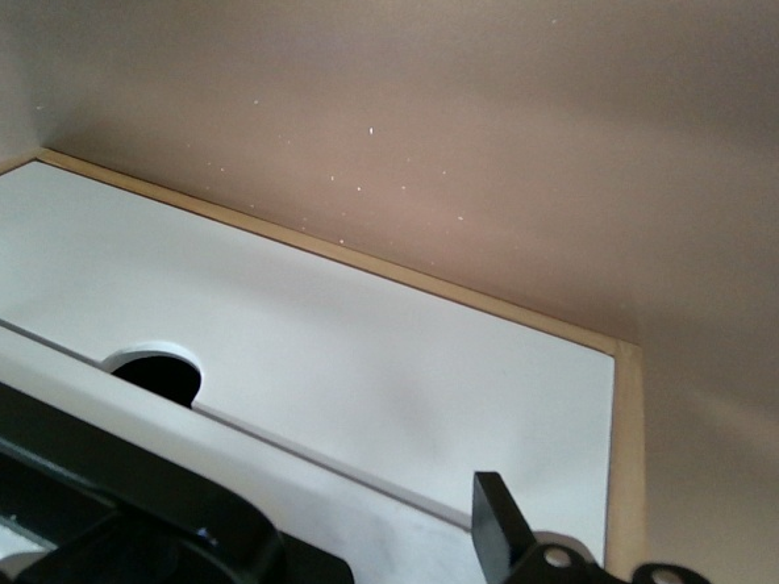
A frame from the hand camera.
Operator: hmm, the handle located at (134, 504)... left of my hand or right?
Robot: left
